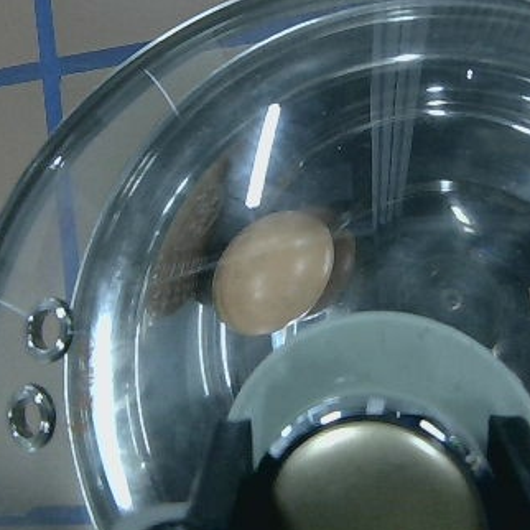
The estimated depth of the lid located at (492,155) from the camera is 27 cm.
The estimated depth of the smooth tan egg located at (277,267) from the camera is 30 cm.
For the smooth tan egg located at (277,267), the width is 5 cm.
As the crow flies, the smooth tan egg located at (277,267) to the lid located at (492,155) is 10 cm.
